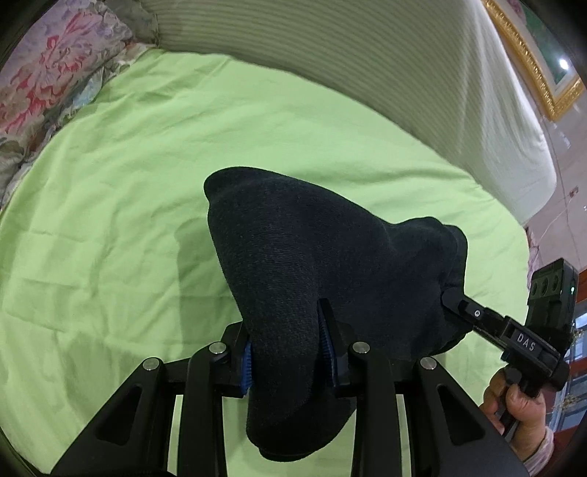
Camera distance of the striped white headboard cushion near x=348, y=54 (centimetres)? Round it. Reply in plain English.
26 centimeters from the camera.
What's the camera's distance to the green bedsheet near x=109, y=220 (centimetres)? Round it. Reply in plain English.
I'd say 17 centimeters.
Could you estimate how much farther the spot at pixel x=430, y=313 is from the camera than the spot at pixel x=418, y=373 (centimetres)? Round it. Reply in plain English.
Something like 10 centimeters.
